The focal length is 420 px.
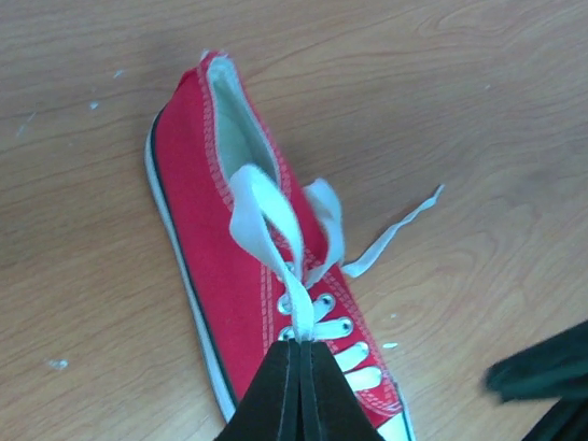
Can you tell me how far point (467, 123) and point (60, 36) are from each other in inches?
11.84

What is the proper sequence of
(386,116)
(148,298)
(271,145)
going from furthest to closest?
(386,116), (148,298), (271,145)

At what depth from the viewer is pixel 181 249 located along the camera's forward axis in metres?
0.217

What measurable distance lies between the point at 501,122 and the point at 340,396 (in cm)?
36.5

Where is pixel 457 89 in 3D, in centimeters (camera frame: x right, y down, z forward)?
(13.8, -11.1, 35.2)

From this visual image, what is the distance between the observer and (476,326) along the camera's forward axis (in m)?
0.313

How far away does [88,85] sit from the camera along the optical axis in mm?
234

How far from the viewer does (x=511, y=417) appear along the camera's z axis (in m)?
0.309

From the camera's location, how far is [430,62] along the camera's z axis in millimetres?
345

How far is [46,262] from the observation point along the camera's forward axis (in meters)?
0.210

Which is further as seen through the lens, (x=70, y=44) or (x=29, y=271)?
(x=70, y=44)

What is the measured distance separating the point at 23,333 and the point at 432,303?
9.80 inches

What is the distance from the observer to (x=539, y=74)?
1.317 feet

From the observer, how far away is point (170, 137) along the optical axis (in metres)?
0.205

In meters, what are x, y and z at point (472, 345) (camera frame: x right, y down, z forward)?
(0.131, 0.092, 0.308)

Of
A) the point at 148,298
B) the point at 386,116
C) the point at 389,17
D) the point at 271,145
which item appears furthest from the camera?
the point at 389,17

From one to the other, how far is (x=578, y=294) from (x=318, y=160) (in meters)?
0.270

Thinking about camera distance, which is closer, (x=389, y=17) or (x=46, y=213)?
(x=46, y=213)

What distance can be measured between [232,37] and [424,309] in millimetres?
228

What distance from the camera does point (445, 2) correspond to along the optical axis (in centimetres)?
36.7

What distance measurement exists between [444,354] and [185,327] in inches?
7.14

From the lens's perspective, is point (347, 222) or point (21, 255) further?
point (347, 222)

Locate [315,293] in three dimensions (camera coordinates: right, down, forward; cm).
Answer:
(1.1, 3.6, 21.2)
